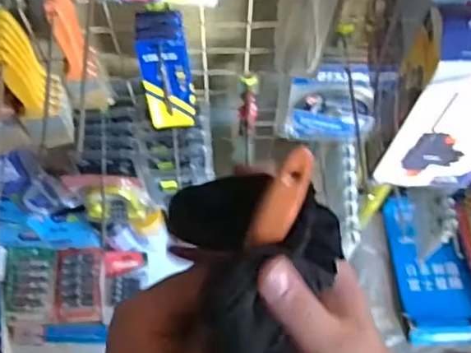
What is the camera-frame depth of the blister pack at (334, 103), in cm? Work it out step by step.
Edges: (289, 101), (373, 101)
Actual size across the line of sight ≈ 10.4 cm
Size in the image = 373 - 289 = 84 px
Focal length ≈ 570 px
Distance from the camera = focal length * actual size / size in the image = 570 * 10.4 / 84 = 70.6 cm
